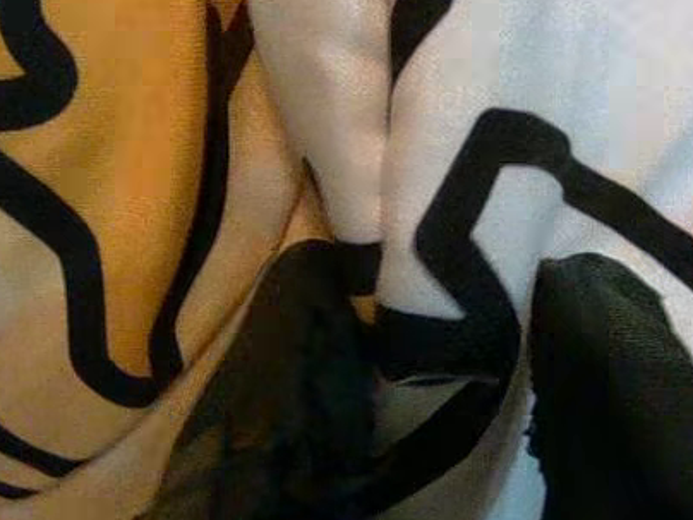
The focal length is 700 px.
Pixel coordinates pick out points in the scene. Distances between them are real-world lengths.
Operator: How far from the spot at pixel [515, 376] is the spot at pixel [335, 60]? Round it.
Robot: 4 cm
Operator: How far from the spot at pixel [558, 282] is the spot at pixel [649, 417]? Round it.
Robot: 2 cm
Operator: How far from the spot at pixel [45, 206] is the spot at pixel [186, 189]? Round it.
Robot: 2 cm
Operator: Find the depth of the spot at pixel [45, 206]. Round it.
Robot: 10 cm
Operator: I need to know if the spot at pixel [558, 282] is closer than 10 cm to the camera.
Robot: Yes
